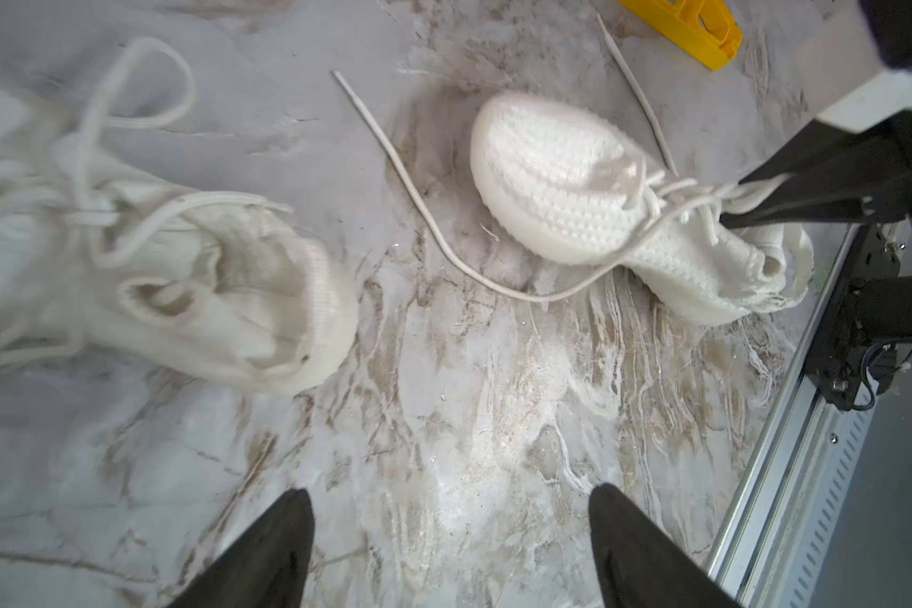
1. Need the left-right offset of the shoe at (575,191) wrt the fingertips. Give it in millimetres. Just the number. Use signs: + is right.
72
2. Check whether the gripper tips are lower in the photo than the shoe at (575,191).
yes
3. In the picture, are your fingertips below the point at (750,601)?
no
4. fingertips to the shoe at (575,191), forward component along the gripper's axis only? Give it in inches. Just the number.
5.8
